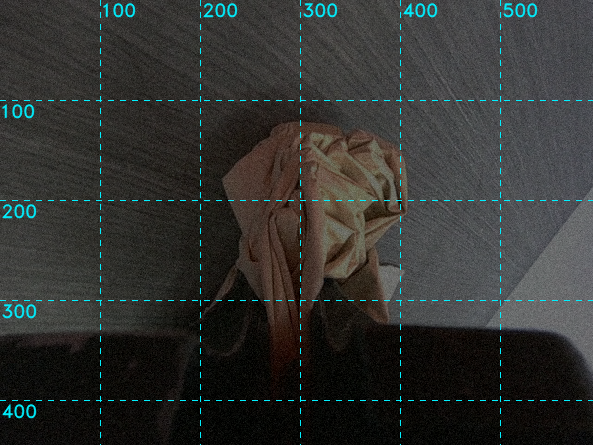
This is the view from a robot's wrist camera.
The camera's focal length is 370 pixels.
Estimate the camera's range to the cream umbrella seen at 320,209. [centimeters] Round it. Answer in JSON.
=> {"estimate_cm": 11}
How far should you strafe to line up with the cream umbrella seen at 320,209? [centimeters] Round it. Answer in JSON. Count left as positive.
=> {"left_cm": -1}
